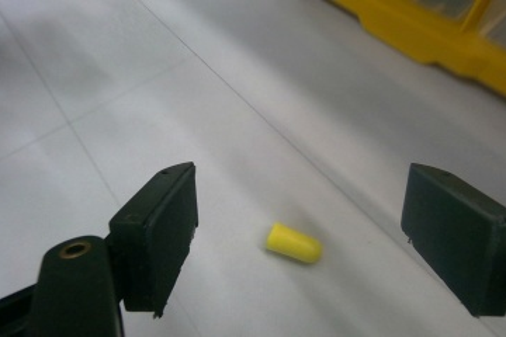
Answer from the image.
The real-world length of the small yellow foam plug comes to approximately 0.024 m.
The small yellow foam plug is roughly 0.012 m across.
